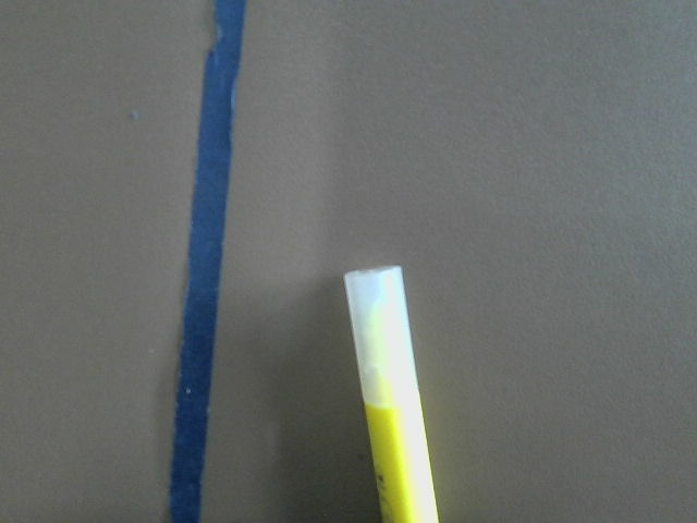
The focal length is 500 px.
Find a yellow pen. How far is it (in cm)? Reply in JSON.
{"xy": [376, 296], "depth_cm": 13.4}
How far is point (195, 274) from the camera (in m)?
0.146
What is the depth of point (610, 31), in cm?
13.6
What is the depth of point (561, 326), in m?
0.142
